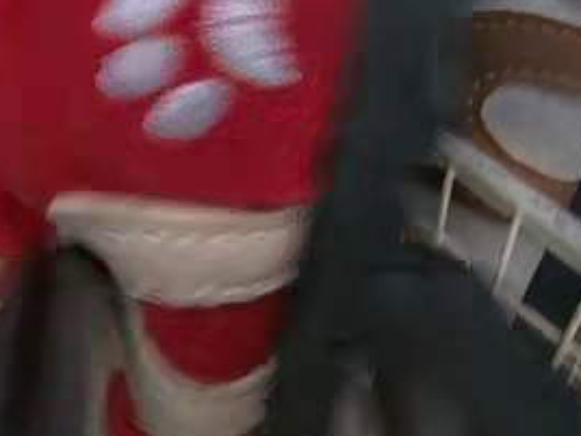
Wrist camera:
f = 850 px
how far is it pixel 308,11 to pixel 18,302
Measure in millimetres.
39 mm
What's the range from the camera to pixel 163,341 (millimetres)?
87 mm
From the viewpoint of this shot, is pixel 128,98 under 40 mm away? (Y/N)
N
From where this photo was taken, how far away is pixel 209,289 (millimetres)?
83 mm
